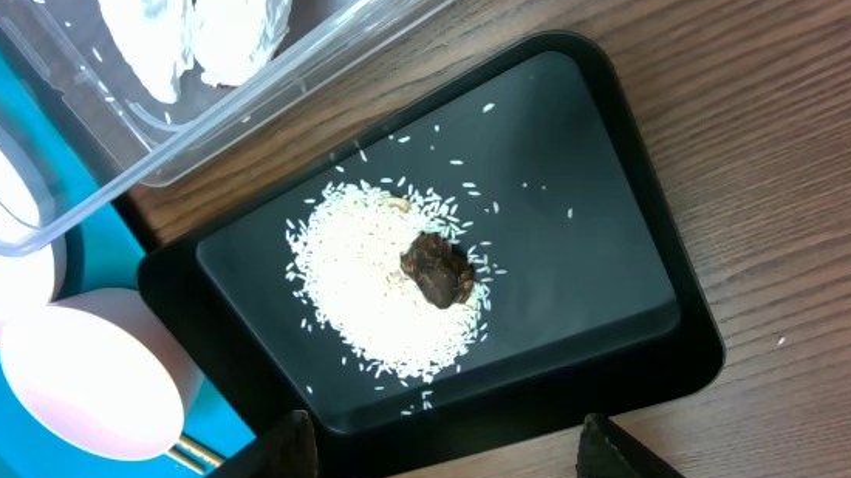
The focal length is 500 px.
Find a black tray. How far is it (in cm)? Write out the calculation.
Location: (601, 344)
Endpoints: (209, 373), (661, 195)
Size in the image = sqrt((661 - 209)**2 + (373 - 195)**2) = 486 px
True size ~ 27.4 cm
Distance = focal length * true size / size in the image = 500 * 27.4 / 486 = 28.2 cm
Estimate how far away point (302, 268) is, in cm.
30.0
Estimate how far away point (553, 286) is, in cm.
27.8
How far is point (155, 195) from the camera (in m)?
0.298
